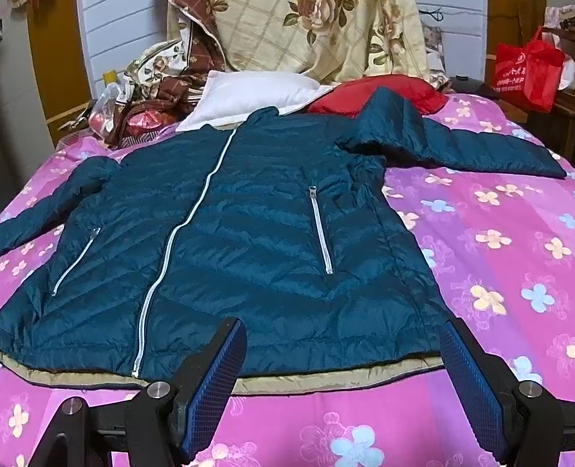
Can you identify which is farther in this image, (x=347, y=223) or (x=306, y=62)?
(x=306, y=62)

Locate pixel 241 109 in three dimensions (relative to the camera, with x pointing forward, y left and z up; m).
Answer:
(0.825, 0.130, 0.327)

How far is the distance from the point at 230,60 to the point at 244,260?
0.997 metres

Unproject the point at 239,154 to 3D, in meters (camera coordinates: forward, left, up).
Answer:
(0.610, 0.094, 0.150)

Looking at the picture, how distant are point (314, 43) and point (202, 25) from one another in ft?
1.289

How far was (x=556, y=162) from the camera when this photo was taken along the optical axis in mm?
461

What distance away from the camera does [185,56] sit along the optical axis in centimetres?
101.7

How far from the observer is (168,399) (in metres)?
0.073

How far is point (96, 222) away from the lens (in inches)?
18.36

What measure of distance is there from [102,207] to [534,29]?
5.385 ft

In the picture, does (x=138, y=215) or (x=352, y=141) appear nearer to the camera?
(x=138, y=215)

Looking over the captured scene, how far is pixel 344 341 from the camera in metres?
0.243

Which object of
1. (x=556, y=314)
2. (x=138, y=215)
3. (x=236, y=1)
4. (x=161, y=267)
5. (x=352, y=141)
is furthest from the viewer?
(x=236, y=1)

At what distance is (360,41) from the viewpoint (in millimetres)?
999

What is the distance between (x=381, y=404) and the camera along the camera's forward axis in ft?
0.706

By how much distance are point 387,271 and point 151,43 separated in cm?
136.3

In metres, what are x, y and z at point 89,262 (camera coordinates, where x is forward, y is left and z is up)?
(0.378, 0.267, -0.036)

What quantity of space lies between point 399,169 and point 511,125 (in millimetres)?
423

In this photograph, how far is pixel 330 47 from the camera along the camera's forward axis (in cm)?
101.0

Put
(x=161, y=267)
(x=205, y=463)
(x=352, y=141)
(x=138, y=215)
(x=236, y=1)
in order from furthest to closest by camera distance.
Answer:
(x=236, y=1) > (x=352, y=141) > (x=138, y=215) > (x=161, y=267) > (x=205, y=463)

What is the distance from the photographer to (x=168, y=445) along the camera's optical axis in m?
0.059

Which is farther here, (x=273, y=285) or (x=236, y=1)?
(x=236, y=1)

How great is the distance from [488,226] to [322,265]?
23.0cm
